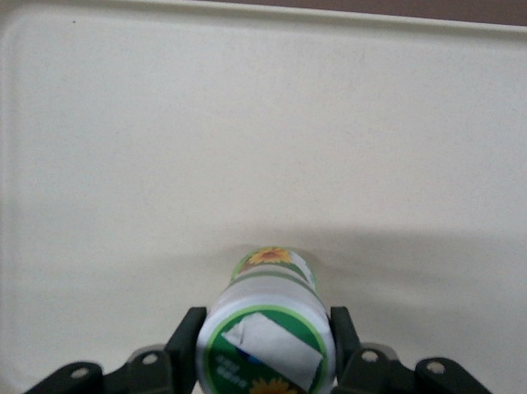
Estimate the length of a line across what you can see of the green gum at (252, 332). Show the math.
Real size ~ 4.8 cm
Endpoints: (199, 332), (331, 332)
Size in the image = 331 - 199 = 132 px
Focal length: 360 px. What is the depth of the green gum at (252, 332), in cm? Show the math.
Distance from the camera = focal length * real size / size in the image = 360 * 4.8 / 132 = 13.1 cm
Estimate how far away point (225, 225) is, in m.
0.229
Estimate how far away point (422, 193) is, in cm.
22.6
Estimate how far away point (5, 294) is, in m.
0.233
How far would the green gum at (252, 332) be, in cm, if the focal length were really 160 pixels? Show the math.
Distance from the camera = focal length * real size / size in the image = 160 * 4.8 / 132 = 5.8 cm
